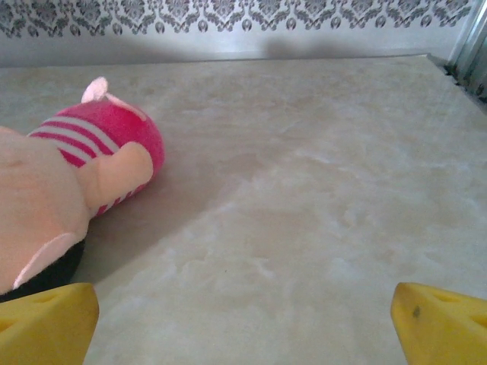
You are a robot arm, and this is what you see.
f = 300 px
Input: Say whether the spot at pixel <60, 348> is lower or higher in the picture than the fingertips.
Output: Lower.
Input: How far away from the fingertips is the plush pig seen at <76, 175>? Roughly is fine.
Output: 13 cm.
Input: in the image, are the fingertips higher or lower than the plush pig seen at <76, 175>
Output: Lower.
